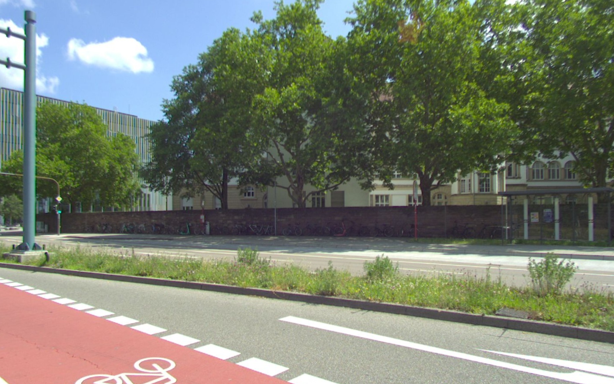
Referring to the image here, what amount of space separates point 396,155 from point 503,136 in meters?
6.51

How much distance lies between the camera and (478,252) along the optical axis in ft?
62.2

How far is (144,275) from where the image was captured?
9286 mm

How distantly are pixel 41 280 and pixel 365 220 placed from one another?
24.9 m

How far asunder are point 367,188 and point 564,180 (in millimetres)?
38815

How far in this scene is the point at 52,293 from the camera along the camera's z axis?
26.3ft

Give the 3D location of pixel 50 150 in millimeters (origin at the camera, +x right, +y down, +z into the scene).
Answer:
(-29420, -4667, 48502)

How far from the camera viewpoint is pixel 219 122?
3257 centimetres

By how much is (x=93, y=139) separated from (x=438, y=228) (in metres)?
39.4

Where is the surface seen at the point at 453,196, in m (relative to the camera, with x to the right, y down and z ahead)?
(19.39, 0.66, 58.34)

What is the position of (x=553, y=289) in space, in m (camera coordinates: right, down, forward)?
(3.74, 1.44, 6.66)

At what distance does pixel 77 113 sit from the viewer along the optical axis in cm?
5237

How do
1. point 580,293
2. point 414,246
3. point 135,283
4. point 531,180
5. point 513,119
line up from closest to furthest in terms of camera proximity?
point 580,293
point 135,283
point 414,246
point 513,119
point 531,180

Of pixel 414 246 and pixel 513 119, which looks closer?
pixel 414 246

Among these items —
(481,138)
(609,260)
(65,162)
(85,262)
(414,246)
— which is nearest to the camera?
(85,262)

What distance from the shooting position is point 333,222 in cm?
3309

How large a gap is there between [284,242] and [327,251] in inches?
222

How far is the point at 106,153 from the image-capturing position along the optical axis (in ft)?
168

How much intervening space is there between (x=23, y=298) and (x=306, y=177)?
3307 centimetres

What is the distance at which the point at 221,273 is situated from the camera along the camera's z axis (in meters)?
8.72

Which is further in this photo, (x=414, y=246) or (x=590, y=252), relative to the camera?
(x=414, y=246)

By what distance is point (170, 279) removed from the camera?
8732 millimetres

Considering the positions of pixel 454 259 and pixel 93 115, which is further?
pixel 93 115
